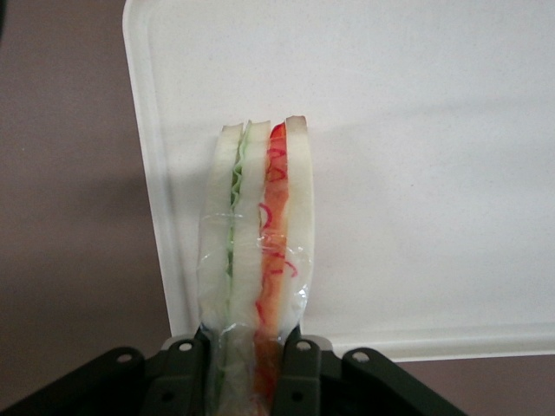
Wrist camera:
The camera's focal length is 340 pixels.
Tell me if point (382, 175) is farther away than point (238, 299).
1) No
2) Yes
2
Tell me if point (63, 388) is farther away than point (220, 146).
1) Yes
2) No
2
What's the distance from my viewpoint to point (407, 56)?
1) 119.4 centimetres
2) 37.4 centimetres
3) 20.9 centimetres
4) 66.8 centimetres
3
